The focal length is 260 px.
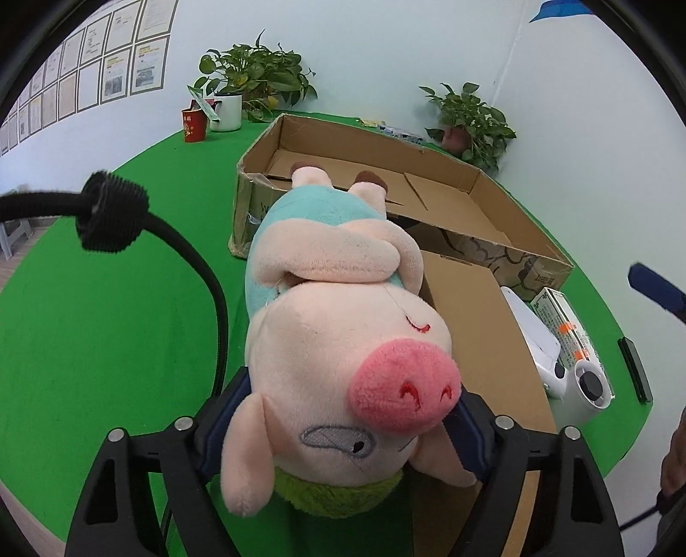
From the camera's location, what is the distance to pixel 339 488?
0.081 metres

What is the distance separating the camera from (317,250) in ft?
0.327

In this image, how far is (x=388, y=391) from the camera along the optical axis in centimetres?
7.0

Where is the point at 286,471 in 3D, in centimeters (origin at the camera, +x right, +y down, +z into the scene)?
(-2.2, 6.8, 8.4)

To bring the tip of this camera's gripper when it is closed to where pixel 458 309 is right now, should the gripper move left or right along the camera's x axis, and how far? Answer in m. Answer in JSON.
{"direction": "right", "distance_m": 0.070}

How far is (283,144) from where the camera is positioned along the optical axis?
1.398ft

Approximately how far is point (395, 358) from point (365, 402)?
0.051 feet

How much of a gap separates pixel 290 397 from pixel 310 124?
1.543 feet

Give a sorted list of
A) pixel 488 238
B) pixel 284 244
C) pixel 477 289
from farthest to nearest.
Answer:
pixel 488 238, pixel 477 289, pixel 284 244

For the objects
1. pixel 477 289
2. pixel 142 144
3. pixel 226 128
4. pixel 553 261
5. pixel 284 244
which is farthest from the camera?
pixel 142 144

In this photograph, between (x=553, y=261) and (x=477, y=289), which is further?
(x=553, y=261)

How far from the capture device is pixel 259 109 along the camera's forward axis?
690 millimetres

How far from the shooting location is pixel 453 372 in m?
0.078

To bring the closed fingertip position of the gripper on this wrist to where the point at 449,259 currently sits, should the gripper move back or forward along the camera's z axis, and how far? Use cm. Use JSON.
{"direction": "forward", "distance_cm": 5.7}

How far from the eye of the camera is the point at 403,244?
0.395ft

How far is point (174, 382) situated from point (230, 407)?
0.107 meters

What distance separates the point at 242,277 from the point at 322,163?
0.307 metres

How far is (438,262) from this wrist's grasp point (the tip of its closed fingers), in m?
0.103

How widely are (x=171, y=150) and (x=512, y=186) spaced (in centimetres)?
125.0

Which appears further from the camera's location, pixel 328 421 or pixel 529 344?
pixel 529 344

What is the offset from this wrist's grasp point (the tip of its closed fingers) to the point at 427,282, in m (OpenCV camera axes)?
(0.053, -0.044, 0.029)

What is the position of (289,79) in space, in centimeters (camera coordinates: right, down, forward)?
(-18.2, -74.0, 65.4)

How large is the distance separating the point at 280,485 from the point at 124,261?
10.24 inches

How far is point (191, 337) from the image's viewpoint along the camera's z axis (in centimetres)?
17.5

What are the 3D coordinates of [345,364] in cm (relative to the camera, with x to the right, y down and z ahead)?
(0.1, 2.0, 7.7)

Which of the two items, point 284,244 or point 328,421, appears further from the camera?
point 284,244

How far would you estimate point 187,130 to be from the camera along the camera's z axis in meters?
0.454
